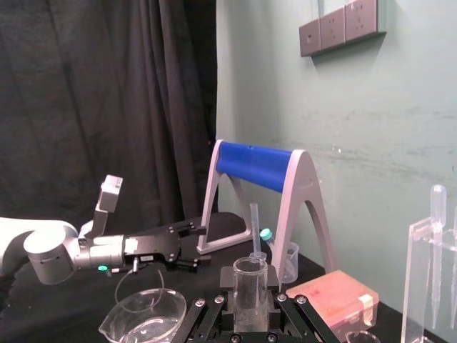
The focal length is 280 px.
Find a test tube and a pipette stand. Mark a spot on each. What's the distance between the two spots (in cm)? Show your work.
Test tube: pixel (258, 318), depth ≈ 14.4 cm
Pipette stand: pixel (284, 171), depth ≈ 46.1 cm
Gap across the image ≈ 10.9 cm
Depth gap = 46.1 - 14.4 = 31.7 cm
Straight-line distance = √(gap across the image² + depth gap²) = √(10.9² + 31.7²) = 33.5 cm
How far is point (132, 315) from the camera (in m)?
0.358
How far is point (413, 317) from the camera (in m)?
0.375
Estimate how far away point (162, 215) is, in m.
1.231
